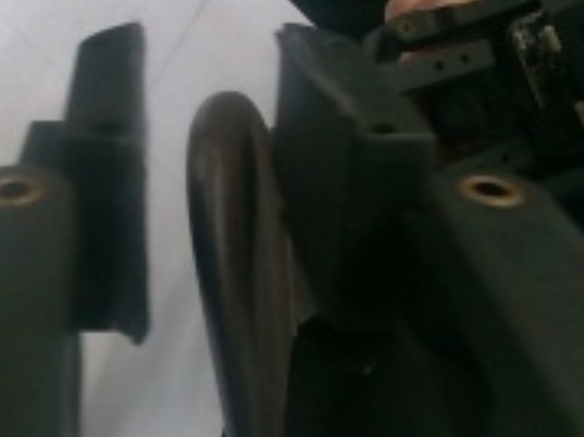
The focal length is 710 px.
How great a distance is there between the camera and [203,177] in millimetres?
90

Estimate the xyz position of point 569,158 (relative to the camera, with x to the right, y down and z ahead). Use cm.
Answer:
(9.0, -2.1, 25.2)

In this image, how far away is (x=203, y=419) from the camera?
31.4 cm

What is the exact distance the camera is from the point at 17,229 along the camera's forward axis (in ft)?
0.238

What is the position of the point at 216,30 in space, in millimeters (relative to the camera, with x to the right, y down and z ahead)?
(-49, -124, 457)

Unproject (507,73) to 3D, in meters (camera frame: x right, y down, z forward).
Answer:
(0.071, -0.049, 0.250)

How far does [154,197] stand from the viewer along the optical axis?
1.142ft

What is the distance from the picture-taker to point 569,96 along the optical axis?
0.246 metres

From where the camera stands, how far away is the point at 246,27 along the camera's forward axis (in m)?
0.488

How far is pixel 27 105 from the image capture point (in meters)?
0.308

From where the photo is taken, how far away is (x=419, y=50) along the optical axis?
0.242m

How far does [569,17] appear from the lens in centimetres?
23.4

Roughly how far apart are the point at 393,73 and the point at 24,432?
7.82 inches
